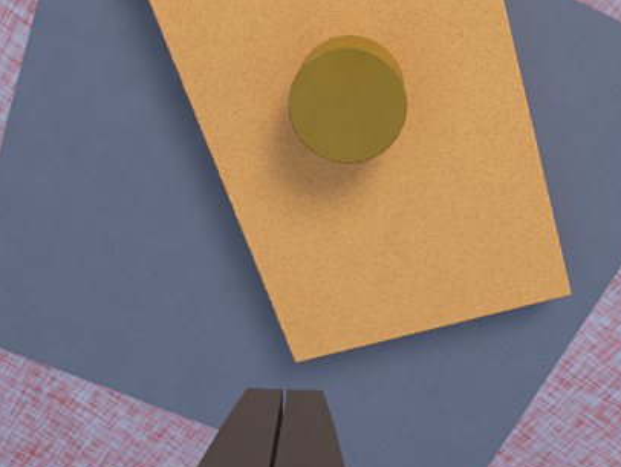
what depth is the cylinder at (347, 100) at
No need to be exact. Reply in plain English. The depth of the cylinder at (347, 100) is 30 centimeters.
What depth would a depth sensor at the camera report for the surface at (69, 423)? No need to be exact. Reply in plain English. The camera sees the surface at (69, 423) at a depth of 45 centimeters.
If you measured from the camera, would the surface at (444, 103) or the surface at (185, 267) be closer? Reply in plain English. Of the surface at (185, 267) and the surface at (444, 103), the one nearer the lens is the surface at (444, 103).
